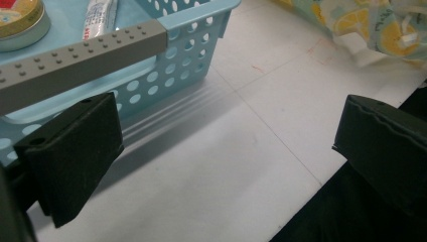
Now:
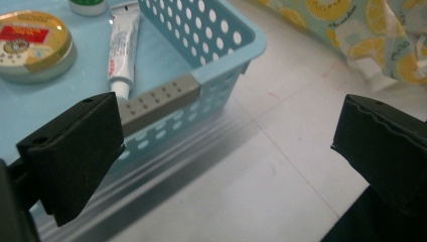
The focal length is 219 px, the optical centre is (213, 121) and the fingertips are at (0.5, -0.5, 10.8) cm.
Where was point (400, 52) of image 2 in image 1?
[383, 22]
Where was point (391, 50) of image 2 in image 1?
[374, 21]
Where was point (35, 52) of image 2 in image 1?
[1, 16]
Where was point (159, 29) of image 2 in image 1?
[139, 3]
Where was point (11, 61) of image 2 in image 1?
out of view
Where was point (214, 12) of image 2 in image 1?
out of view
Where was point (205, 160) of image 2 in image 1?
[184, 129]
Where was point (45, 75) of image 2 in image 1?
[14, 42]
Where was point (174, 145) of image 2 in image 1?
[151, 115]
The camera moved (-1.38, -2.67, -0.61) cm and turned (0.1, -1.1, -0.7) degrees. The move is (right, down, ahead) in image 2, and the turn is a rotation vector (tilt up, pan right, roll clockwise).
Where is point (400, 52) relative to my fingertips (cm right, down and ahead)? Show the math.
Match in image 1: (383, 22)
Lens distortion: small
Corrected for the turn = (383, 22) rotated by (-0.1, 1.1, 0.7) degrees = (391, 23)
Shift in y = 23 - 52 = -29 px
Pixels from centre = 23 - 121 = -98 px
Depth = (focal length * move down - pixels from centre * move ahead) / shift = (219 * (-2.67) - (-98) * (-0.61)) / (-29) = (-584.73 - 59.78) / (-29) = -644.51 / (-29) = 22.2 cm
Right of the camera = (x - centre x) * depth / focal length = (400 - 213) * 22.2 / 219 = 19.0 cm
Down from the camera = (y - centre y) * depth / focal length = (52 - 121) * 22.2 / 219 = -7.0 cm
Offset = (right, down, depth) - fingertips = (19.0, -7.0, 22.2) - (0.5, -0.5, 10.8) = (18.5, -6.5, 11.4) cm
Between the fingers? no
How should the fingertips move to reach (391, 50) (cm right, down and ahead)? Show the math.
Match in image 1: (374, 21)
Lens distortion: small
Corrected for the turn = (374, 21) rotated by (-0.1, 1.1, 0.7) degrees = (382, 22)
Shift in y = 22 - 50 = -28 px
Pixels from centre = 22 - 121 = -99 px
Depth = (focal length * move down - pixels from centre * move ahead) / shift = (219 * (-2.67) - (-99) * (-0.61)) / (-28) = (-584.73 - 60.39) / (-28) = -645.12 / (-28) = 23.0 cm
Right of the camera ≈ 18.9 cm
Down from the camera ≈ -7.4 cm
Offset = (right, down, depth) - fingertips = (18.9, -7.4, 23.0) - (0.5, -0.5, 10.8) = (18.4, -6.9, 12.2) cm
Between the fingers? no
